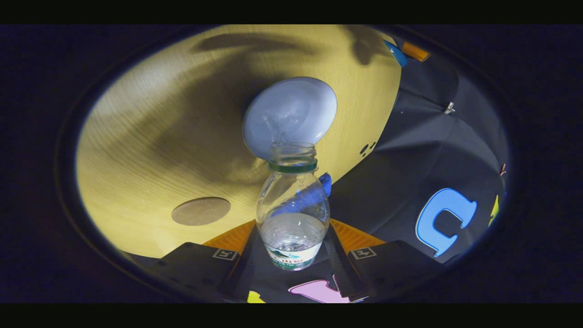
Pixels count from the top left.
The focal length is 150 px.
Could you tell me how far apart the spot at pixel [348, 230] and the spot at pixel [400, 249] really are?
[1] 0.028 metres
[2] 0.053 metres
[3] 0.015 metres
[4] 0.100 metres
[2] 0.053 metres
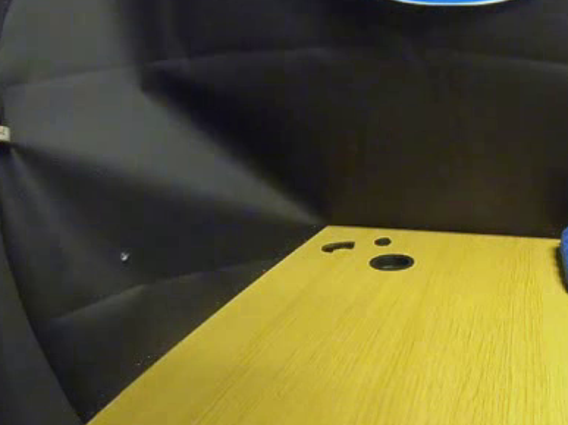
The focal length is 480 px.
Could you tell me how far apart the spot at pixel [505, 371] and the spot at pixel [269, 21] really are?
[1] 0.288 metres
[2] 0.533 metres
[2] 0.533 metres
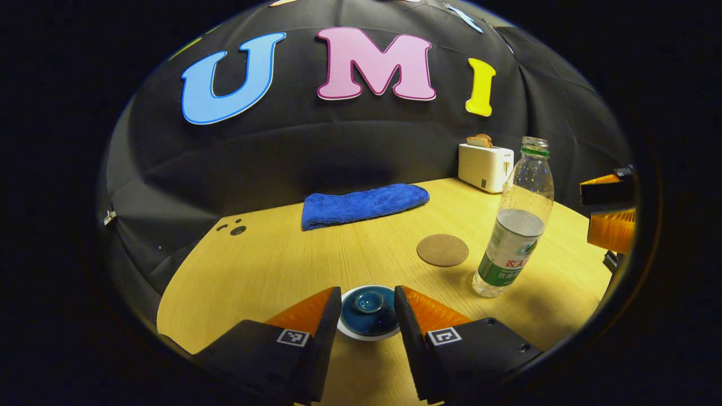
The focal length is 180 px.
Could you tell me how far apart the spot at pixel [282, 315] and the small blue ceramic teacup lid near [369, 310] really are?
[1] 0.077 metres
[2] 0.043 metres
[1] 0.077 metres
